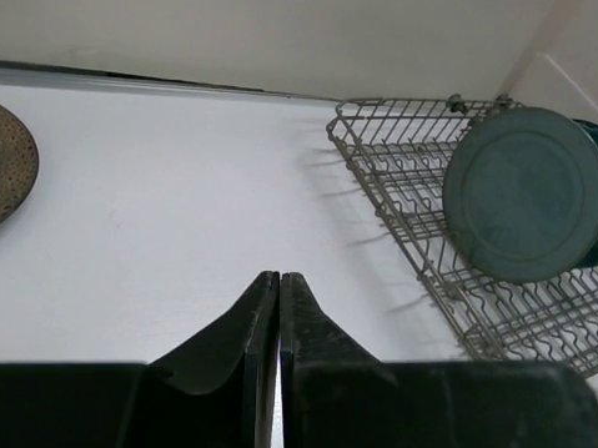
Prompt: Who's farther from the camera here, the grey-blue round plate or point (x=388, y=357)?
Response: grey-blue round plate

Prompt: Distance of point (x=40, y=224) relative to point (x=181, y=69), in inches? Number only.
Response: 13.4

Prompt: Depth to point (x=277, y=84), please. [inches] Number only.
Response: 31.9

